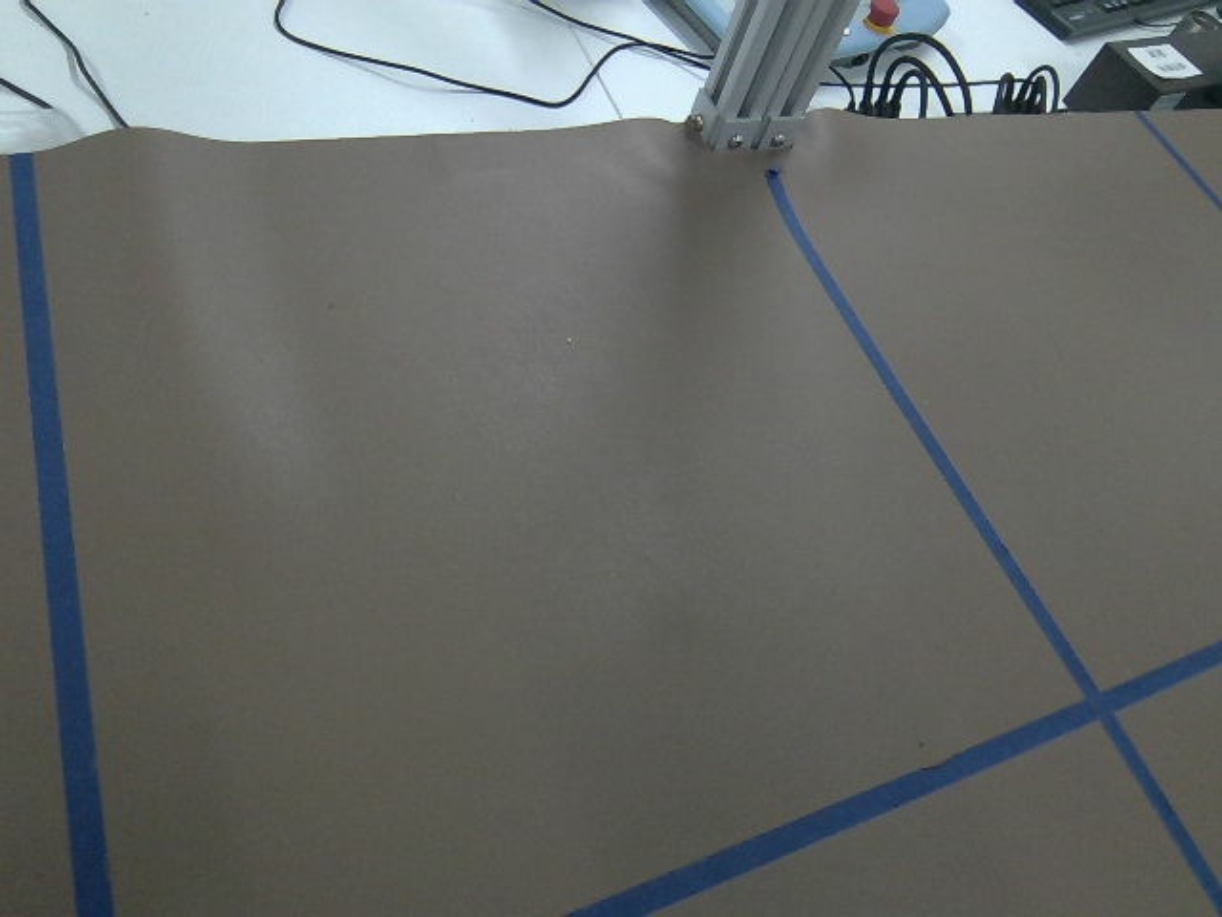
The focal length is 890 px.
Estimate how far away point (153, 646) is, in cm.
31.7
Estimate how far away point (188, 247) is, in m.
0.415
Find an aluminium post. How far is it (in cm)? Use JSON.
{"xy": [755, 75], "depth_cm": 51.0}
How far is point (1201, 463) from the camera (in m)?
0.514
